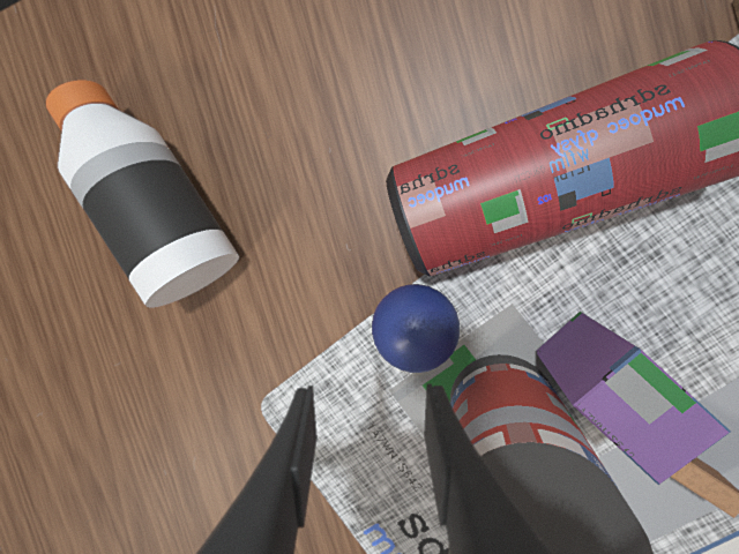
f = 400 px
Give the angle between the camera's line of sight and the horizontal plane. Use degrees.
77
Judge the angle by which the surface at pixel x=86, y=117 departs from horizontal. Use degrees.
41
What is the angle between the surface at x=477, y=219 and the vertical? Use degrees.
70
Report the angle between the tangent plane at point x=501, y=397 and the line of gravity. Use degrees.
0
